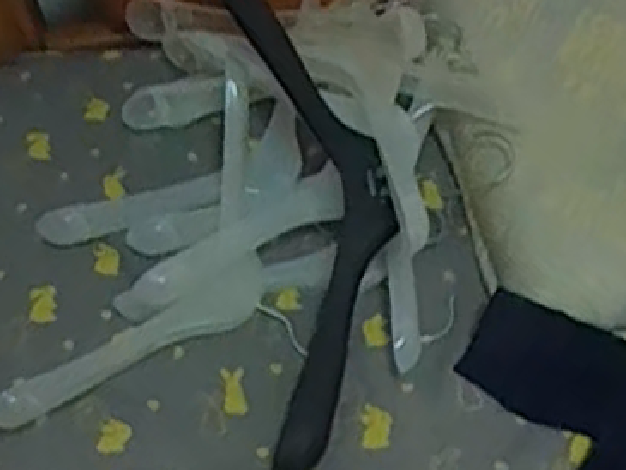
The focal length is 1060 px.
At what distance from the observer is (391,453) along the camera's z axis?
84.9 cm

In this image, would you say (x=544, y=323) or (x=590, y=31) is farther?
(x=590, y=31)

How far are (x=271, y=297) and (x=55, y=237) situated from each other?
21.2 cm

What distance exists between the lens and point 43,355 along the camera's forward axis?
91.2 centimetres

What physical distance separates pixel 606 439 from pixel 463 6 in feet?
1.47

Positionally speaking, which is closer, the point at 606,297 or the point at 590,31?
the point at 606,297

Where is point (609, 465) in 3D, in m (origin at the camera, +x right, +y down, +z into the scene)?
(0.233, 0.181, 0.834)

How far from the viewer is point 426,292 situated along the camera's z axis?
92.5 centimetres

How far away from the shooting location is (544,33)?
3.241ft

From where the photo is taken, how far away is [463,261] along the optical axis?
952mm

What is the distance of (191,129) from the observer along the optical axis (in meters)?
1.05

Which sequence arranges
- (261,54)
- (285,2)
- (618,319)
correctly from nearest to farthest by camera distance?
(618,319)
(261,54)
(285,2)

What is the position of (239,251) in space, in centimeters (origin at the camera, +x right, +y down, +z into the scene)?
(-6.4, 1.4, 92.6)

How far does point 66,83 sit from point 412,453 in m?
0.53

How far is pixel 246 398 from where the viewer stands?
884mm

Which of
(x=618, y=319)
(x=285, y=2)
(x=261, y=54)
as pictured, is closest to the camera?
(x=618, y=319)

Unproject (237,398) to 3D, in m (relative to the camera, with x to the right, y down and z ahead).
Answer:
(-0.063, 0.136, 0.885)

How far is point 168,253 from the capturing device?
0.94 meters

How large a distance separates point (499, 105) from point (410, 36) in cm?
15.7

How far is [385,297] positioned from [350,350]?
0.06 m

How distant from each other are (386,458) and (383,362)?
82mm

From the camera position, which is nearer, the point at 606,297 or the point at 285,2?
the point at 606,297

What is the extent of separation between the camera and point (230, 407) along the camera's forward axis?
2.903ft
